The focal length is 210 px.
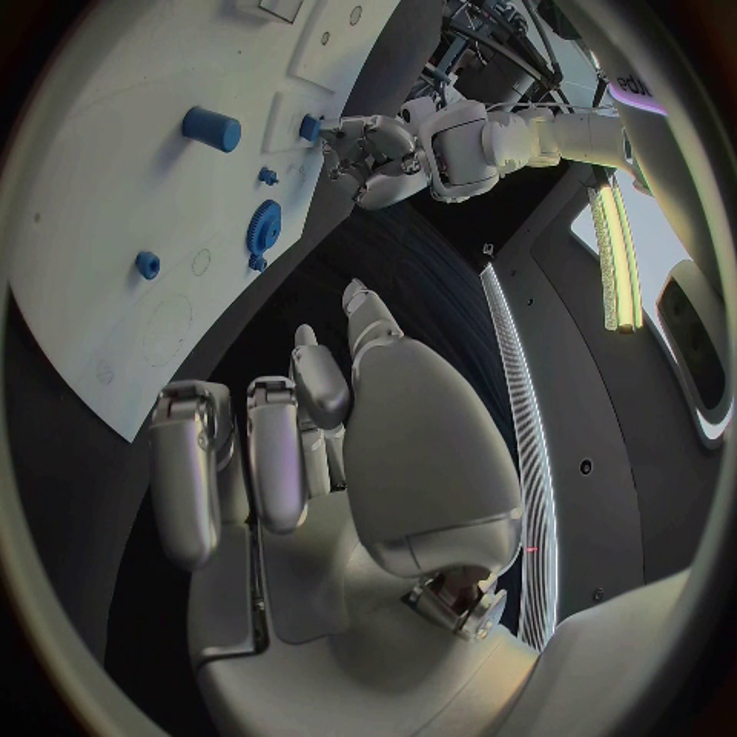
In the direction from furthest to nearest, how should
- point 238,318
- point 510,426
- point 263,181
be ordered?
point 510,426 > point 238,318 > point 263,181

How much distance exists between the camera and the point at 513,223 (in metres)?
1.991

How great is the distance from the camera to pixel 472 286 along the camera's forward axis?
2123 mm

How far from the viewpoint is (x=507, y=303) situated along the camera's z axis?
1.935 m

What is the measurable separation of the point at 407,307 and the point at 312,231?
777 mm

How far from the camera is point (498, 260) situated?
2258 millimetres

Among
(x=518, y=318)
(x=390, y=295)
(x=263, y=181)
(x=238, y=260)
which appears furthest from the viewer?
(x=518, y=318)

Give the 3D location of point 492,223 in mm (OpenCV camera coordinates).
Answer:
(1649, -1466, 2084)

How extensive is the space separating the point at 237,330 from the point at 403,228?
170.2 cm

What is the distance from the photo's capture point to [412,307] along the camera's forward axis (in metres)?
1.169

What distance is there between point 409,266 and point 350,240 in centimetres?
47.9

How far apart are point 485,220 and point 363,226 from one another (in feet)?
6.296

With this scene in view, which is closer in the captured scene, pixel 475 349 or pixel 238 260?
pixel 238 260

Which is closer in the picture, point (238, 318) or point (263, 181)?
point (263, 181)

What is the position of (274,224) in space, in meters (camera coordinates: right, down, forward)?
(-0.113, -0.147, 0.228)

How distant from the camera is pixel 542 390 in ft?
4.194

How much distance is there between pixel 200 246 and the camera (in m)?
0.146

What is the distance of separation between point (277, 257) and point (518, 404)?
190.8cm

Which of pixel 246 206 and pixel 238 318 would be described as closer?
pixel 246 206

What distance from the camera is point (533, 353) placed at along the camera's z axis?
145.9 cm

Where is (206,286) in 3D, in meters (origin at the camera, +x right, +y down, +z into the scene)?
(-0.171, -0.071, 0.184)

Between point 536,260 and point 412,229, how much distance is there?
1.386 metres

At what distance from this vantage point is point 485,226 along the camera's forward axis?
2.131 m
